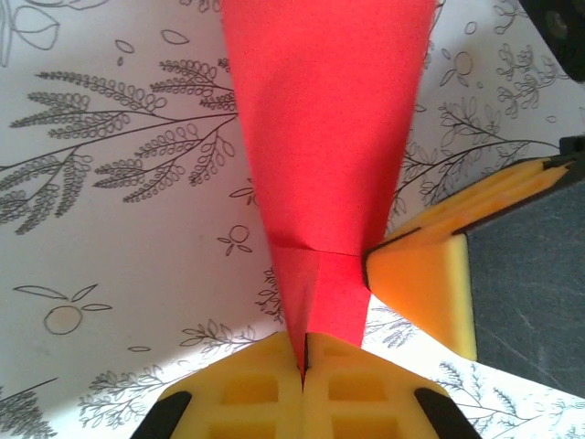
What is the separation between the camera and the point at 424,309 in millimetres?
102

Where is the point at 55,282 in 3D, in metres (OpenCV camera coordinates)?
(-0.063, 0.016, 0.093)

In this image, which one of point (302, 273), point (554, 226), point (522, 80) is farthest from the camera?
point (522, 80)

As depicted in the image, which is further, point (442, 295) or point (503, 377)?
point (503, 377)

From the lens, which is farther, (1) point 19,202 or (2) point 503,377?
(2) point 503,377

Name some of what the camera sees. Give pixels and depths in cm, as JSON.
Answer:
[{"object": "counter", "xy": [138, 257], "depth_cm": 10.0}]

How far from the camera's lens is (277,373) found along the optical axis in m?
0.069

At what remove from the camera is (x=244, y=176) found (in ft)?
0.358

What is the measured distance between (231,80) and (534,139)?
13.8 centimetres

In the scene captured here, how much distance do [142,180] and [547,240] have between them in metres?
0.105

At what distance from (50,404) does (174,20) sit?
10.9cm

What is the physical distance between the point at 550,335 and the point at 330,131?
82 millimetres

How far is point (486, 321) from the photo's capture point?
0.091m

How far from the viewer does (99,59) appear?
91 mm

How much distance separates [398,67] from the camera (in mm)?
119

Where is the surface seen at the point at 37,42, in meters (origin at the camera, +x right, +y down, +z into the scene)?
(-0.062, -0.043, 0.085)

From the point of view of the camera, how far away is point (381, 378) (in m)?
0.068

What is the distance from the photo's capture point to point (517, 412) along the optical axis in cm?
17.7
